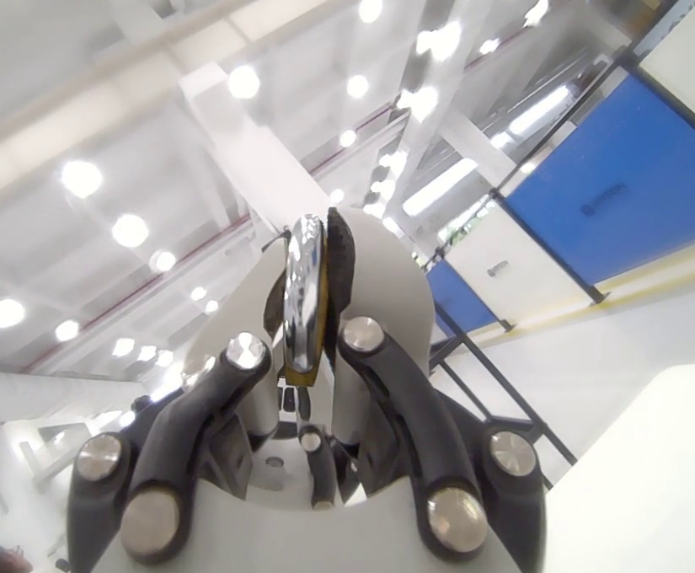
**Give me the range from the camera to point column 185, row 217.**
4754 millimetres

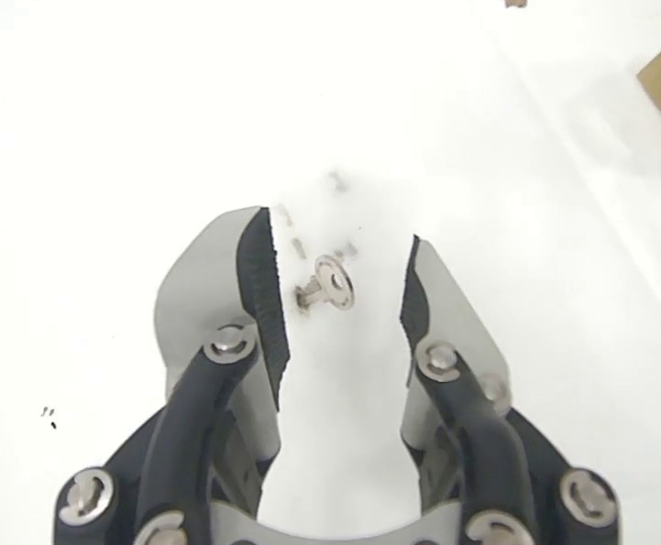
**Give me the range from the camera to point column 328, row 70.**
169 millimetres

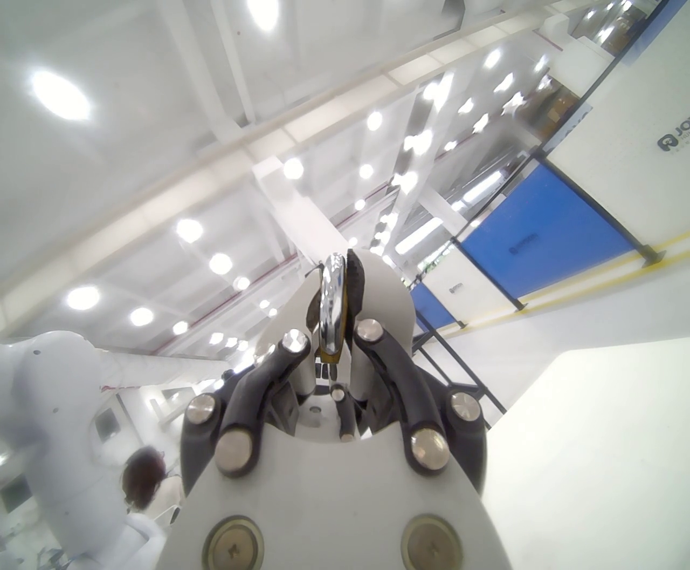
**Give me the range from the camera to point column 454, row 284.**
3510 millimetres

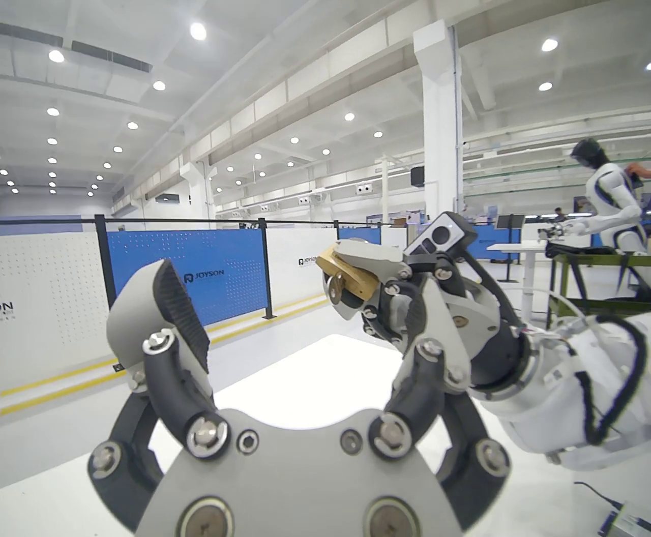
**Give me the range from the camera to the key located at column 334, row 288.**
205 millimetres

